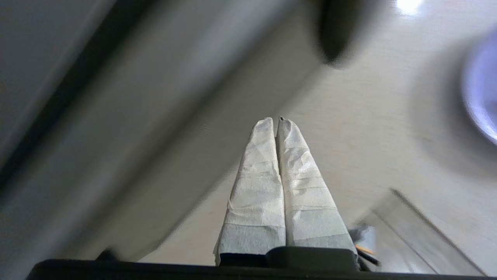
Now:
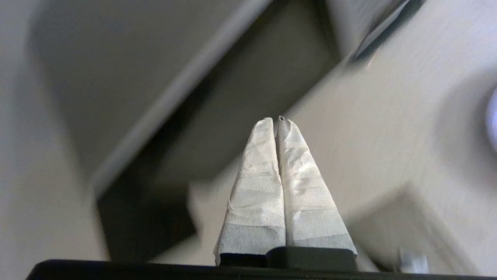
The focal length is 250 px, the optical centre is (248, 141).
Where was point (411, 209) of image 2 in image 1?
[401, 210]
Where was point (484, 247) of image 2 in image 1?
[474, 234]
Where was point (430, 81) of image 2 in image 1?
[396, 62]
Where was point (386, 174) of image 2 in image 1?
[368, 176]
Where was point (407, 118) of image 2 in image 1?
[379, 107]
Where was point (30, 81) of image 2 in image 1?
out of view
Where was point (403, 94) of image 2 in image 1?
[371, 80]
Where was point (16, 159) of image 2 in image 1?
out of view
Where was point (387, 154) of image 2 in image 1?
[365, 152]
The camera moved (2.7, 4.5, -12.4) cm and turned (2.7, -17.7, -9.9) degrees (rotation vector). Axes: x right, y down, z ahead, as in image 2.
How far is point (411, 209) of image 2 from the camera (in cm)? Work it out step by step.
Same point in image 1: (401, 210)
Lens distortion: small
Without the rotation = (401, 210) rotated by (-2.7, 17.7, 9.9) degrees = (519, 287)
Shift in x = 519 - 411 = 108 px
Pixels from centre = 519 - 248 = 271 px
Depth = (focal length * move right - pixels from centre * move ahead) / shift = (250 * 2.7 - 271 * (-12.4)) / 108 = (675 - (-3360.4)) / 108 = 4035.4 / 108 = 37.4 cm
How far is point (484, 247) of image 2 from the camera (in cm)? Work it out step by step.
Same point in image 1: (474, 234)
Lens distortion: too large to triangulate
Depth by eye ~ 33.4 cm
